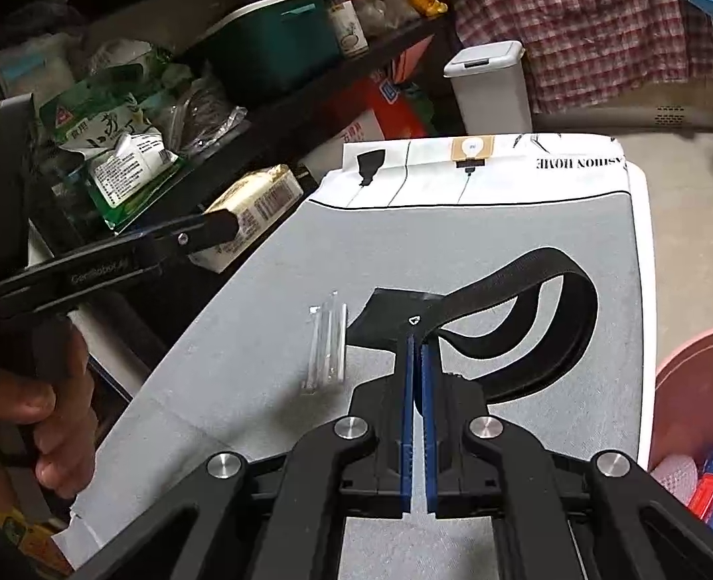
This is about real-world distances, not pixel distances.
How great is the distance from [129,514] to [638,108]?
1420mm

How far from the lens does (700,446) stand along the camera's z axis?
0.308m

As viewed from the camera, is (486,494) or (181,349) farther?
(181,349)

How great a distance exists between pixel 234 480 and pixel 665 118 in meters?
1.353

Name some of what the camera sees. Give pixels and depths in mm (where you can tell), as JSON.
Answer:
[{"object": "table", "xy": [257, 319], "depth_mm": 440}, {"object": "black strap", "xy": [523, 326]}]

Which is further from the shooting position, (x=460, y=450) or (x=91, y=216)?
(x=91, y=216)

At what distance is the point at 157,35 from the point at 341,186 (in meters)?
0.600

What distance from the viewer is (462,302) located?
118 mm

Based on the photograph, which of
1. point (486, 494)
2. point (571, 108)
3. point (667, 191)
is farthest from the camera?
point (571, 108)

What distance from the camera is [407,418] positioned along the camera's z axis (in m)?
0.085

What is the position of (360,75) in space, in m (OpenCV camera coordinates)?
(-0.002, -0.405, 0.700)

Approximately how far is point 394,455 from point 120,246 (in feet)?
0.454

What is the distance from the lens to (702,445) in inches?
12.08

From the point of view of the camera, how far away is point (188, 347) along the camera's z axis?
0.443 meters

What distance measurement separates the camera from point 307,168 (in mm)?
708

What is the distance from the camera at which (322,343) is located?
37.8cm

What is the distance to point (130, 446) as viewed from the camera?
361 millimetres

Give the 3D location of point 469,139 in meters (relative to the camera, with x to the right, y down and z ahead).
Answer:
(0.150, -0.204, 0.510)
